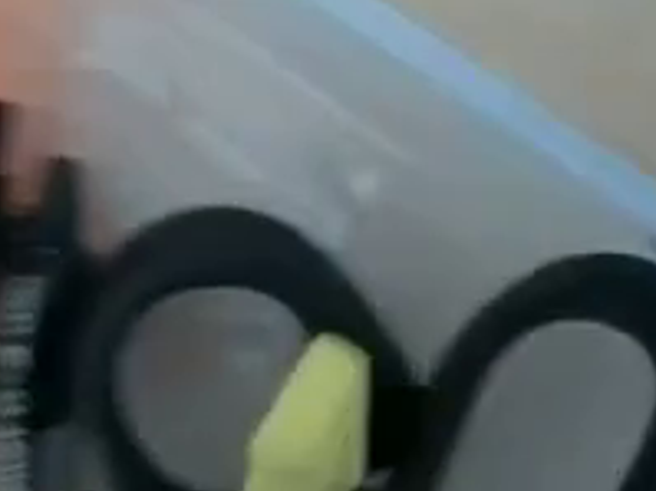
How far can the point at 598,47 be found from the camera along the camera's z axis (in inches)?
4.96

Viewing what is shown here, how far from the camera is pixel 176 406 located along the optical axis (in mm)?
132

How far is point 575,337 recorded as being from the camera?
0.413 ft

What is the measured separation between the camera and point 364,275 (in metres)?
0.13

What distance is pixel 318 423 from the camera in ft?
0.35

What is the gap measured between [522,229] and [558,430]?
0.02 meters

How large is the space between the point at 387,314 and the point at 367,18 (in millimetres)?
35

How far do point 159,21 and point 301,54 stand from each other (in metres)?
0.02

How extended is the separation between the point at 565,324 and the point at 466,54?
3.2 centimetres

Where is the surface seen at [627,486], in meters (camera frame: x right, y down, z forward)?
(0.030, 0.025, 0.116)

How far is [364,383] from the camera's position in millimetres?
113

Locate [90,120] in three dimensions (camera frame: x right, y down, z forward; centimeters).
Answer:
(-3.1, -1.6, 13.7)

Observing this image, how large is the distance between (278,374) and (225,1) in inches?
1.80

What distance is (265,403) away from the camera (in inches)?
5.11

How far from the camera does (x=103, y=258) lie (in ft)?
0.43

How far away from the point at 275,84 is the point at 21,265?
0.124 feet

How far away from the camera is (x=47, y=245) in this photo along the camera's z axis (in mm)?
129

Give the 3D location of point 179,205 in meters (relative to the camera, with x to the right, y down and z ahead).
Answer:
(-0.019, -0.005, 0.135)
